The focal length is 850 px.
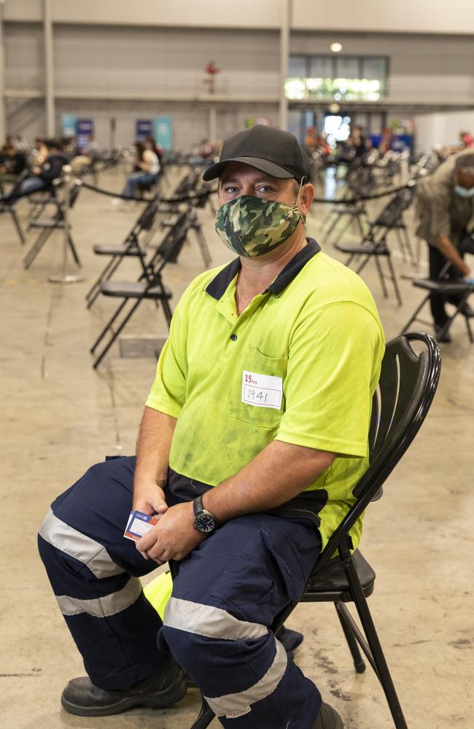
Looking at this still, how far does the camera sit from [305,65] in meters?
31.9

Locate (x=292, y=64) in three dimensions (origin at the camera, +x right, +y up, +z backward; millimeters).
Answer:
(2085, 11213, -31938)

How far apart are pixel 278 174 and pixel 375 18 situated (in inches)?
1254

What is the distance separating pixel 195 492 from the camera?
186cm

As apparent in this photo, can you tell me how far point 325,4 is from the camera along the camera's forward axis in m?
30.5

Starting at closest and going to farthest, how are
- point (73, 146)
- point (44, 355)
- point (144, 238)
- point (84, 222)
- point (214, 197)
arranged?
1. point (44, 355)
2. point (144, 238)
3. point (84, 222)
4. point (214, 197)
5. point (73, 146)

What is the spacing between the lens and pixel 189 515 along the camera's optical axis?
1.75 m

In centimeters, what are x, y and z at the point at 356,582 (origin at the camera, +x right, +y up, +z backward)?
(25, -46, -180)

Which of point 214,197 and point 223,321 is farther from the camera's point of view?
point 214,197

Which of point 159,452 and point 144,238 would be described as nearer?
point 159,452

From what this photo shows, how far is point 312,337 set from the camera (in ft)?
5.56

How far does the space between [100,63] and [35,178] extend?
19201 millimetres

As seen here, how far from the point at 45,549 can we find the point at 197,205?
6.27 meters

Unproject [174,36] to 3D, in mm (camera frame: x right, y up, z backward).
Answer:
(-2241, 11807, -30719)

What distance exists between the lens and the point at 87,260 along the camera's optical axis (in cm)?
928

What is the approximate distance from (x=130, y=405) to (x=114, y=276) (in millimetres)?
4125

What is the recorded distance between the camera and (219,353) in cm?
186

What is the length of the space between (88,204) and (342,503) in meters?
15.2

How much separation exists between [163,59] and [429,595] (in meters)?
30.8

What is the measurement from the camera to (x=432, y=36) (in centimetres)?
3194

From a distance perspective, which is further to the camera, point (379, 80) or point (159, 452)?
point (379, 80)

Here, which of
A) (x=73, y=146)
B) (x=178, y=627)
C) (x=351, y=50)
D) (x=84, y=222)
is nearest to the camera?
(x=178, y=627)

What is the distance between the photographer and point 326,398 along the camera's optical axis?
65.6 inches
